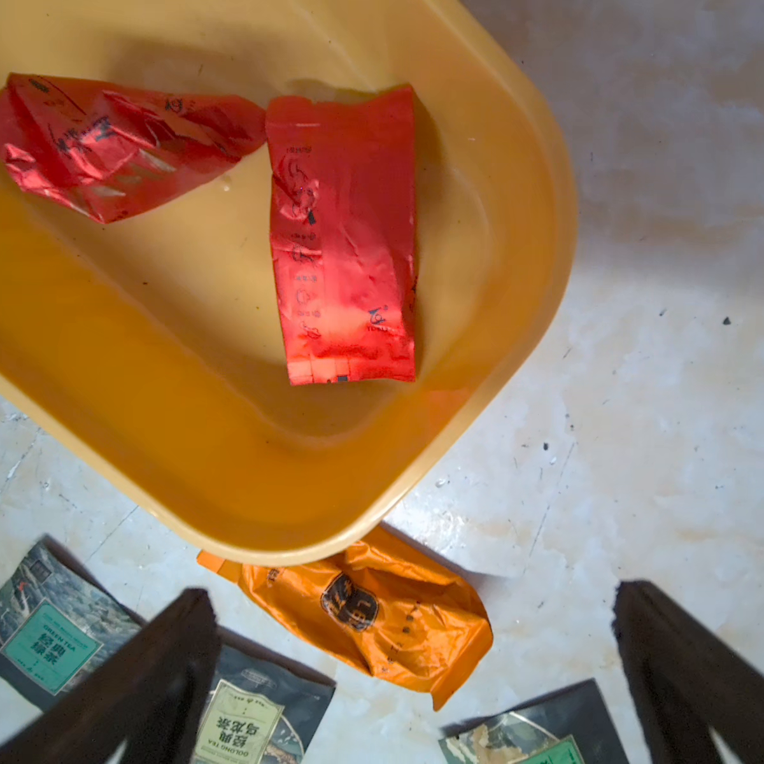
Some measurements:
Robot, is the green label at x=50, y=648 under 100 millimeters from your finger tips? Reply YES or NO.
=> NO
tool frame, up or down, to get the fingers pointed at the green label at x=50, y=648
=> down
